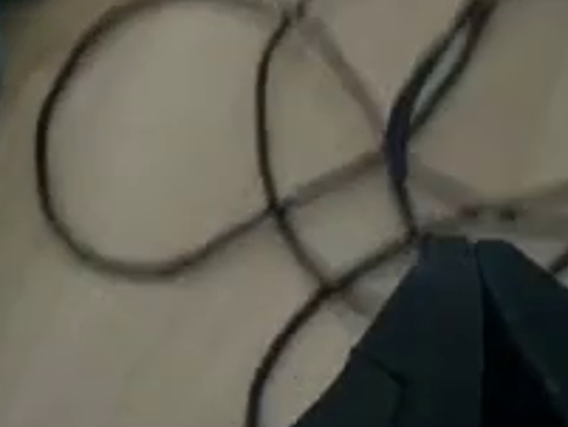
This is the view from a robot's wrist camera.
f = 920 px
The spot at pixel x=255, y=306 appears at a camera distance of 19.3 cm.
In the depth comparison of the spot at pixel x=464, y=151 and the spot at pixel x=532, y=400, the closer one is the spot at pixel x=532, y=400.
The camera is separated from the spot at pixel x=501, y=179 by 19.8 cm.
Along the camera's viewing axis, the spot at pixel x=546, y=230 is 18.9 cm out.
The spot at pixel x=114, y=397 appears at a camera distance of 18.9 cm.
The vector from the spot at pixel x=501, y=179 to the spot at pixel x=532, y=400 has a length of 12.7 cm.
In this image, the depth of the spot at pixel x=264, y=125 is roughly 21.6 cm.
